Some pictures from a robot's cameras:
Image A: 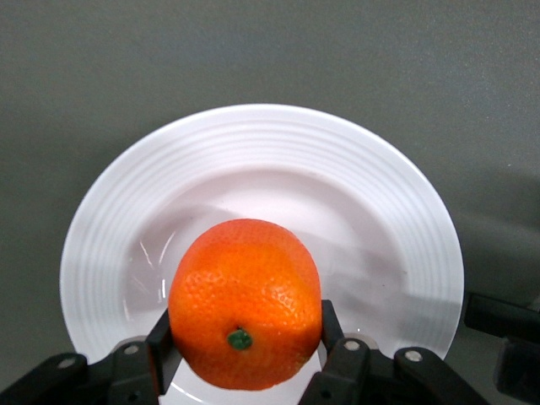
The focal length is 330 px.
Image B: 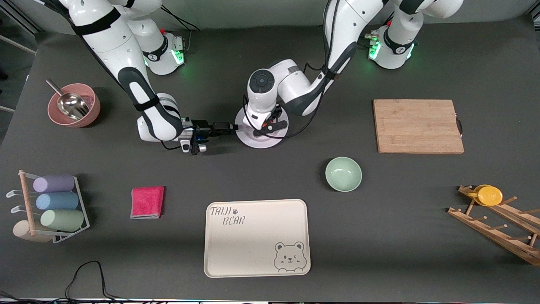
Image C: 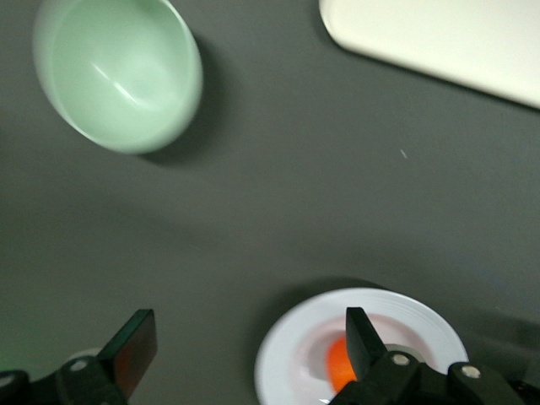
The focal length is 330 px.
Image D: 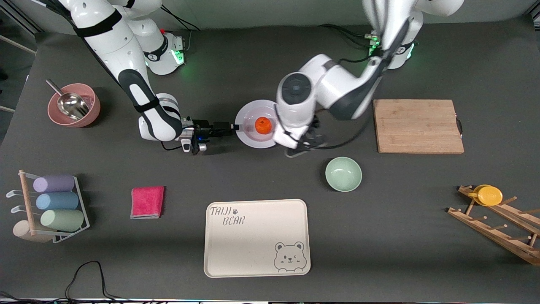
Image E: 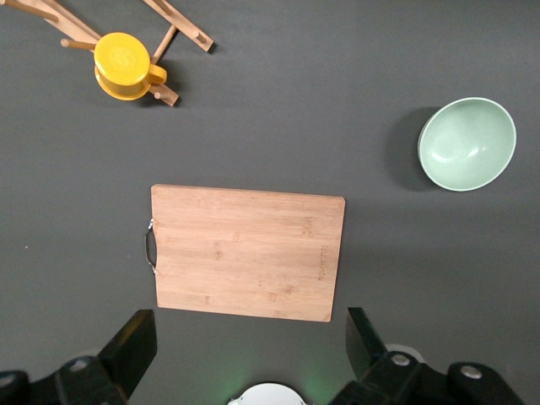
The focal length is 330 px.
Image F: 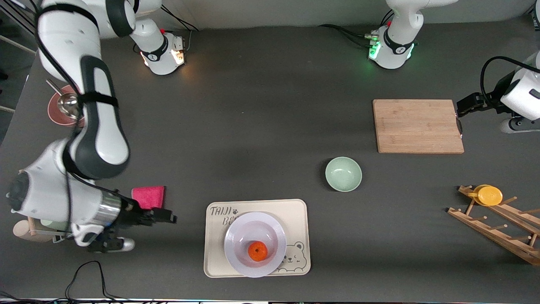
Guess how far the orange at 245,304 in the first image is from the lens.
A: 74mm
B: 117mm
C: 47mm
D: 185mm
B
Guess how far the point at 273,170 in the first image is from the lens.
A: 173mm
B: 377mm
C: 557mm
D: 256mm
A
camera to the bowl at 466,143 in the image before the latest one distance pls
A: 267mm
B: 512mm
B
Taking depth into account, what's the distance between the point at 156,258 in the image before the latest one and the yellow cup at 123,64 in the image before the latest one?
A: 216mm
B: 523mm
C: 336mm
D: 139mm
C
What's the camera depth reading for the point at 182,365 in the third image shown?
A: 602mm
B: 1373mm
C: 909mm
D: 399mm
D
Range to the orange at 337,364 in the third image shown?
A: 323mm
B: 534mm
A
